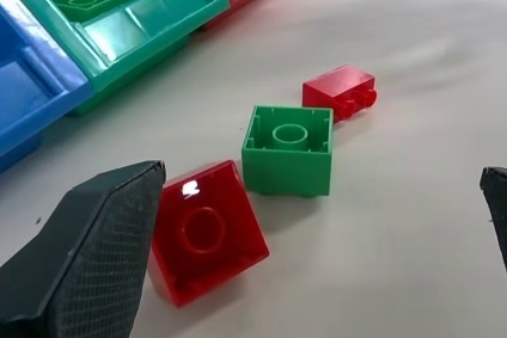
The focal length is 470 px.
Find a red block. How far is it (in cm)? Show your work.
Position in the image: (208, 235)
Edge pixels: (176, 179), (218, 285)
Apparent size = √((218 − 176)² + (285 − 179)²) = 114 px
Physical size ≈ 3.3 cm
Depth = focal length × physical size / apparent size = 470 × 3.3 / 114 = 13.6 cm
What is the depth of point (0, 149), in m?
0.16
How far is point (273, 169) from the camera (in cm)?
17.8
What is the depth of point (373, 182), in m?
0.20
